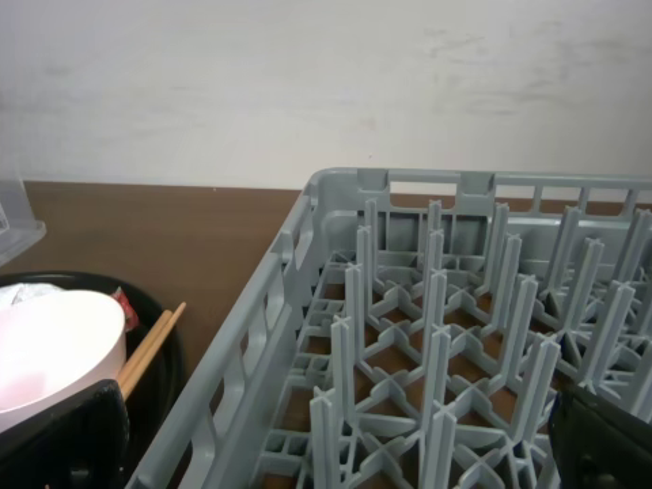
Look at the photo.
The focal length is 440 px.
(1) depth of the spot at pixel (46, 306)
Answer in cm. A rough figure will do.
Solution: About 34 centimeters.
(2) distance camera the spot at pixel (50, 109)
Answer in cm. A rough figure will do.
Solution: 67 centimeters or so.
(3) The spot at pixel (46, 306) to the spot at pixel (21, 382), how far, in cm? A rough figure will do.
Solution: It comes to 6 centimeters.
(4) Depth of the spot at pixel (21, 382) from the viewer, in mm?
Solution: Maybe 328 millimeters.
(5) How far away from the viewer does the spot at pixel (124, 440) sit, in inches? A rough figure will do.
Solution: The spot at pixel (124, 440) sits about 4 inches away.
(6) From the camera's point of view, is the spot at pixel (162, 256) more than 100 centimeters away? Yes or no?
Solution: No.
